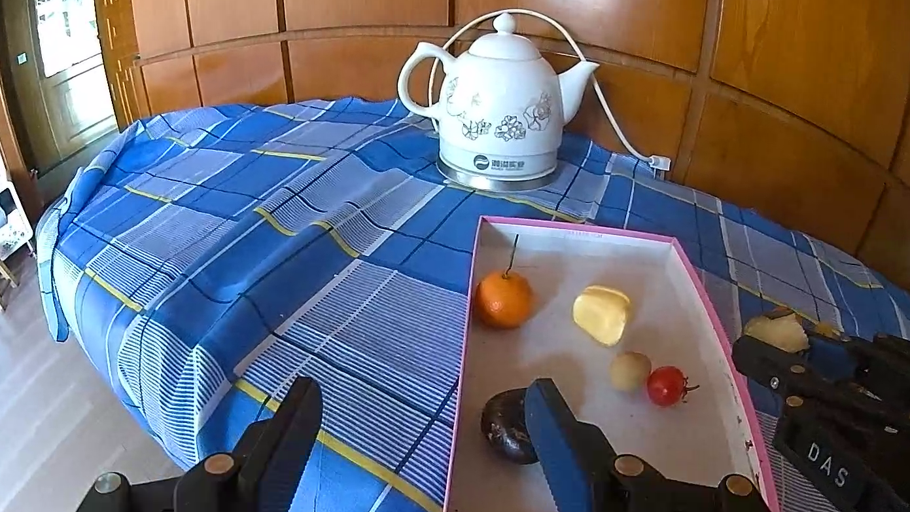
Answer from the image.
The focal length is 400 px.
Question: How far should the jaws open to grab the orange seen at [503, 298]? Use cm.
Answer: Around 4.1 centimetres, I'd say.

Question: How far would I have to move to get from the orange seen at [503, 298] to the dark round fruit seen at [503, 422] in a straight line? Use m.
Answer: Around 0.094 metres, point to point.

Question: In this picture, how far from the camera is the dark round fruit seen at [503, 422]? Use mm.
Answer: The dark round fruit seen at [503, 422] sits about 195 millimetres away.

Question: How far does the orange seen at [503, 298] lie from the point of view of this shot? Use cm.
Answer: It's about 26.5 centimetres away.

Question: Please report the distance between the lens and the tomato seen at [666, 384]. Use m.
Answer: 0.210 metres.

